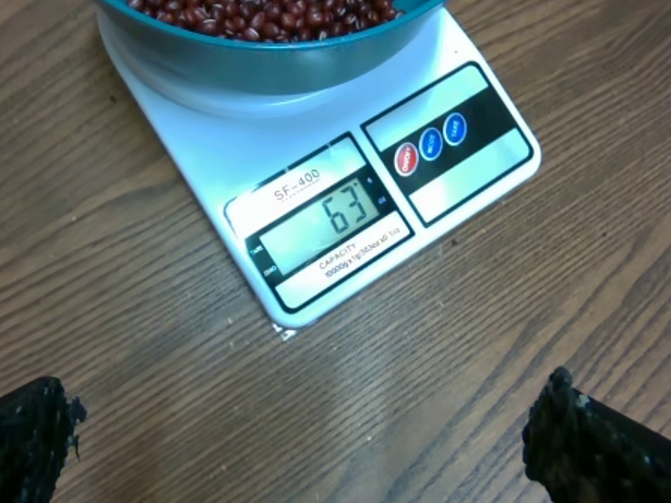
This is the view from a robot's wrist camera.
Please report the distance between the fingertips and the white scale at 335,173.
About 13.9 cm

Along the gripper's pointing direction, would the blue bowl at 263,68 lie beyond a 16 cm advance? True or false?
False

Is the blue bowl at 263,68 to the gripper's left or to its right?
Left

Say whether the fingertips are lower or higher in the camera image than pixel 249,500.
Higher

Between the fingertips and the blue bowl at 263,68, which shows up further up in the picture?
The blue bowl at 263,68

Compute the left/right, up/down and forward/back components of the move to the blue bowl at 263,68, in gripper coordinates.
1.4 cm to the left, 5.1 cm up, 9.2 cm forward

